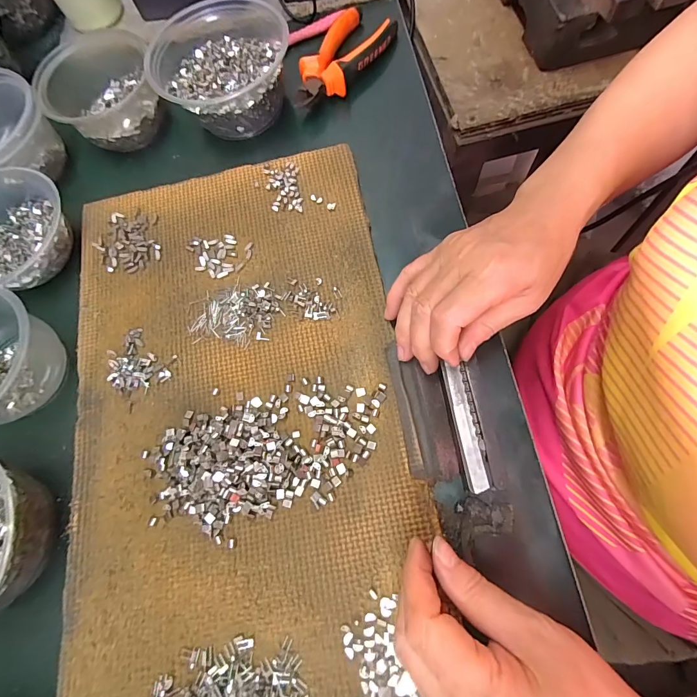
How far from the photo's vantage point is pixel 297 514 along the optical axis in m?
0.268

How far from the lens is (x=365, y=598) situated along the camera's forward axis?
0.811 ft

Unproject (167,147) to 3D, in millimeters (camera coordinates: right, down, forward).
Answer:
(-189, -211, 388)

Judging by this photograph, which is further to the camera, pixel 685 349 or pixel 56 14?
pixel 56 14

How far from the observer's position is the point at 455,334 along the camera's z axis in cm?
23.1

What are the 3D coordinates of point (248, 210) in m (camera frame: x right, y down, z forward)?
(-0.094, -0.129, 0.347)

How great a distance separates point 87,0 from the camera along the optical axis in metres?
0.420

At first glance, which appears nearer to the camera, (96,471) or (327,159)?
(96,471)

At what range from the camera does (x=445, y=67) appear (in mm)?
404

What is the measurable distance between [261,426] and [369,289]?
0.452ft

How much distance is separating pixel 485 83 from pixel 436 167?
0.139m

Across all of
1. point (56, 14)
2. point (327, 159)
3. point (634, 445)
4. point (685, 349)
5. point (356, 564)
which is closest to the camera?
point (685, 349)

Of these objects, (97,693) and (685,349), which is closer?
(685,349)

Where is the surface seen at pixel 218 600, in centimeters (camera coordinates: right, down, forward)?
(-8.7, 16.7, 25.9)

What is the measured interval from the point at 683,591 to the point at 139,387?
0.432 meters

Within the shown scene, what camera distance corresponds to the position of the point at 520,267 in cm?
21.9

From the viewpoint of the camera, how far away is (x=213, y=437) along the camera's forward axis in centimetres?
28.5

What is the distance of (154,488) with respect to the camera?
0.947 ft

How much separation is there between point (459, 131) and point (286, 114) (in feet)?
0.613

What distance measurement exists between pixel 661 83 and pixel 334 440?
13.56 inches

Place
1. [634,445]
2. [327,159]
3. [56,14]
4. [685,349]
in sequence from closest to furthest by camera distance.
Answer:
[685,349] → [634,445] → [327,159] → [56,14]

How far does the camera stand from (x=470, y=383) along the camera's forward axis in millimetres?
257

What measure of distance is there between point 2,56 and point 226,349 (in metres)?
0.420
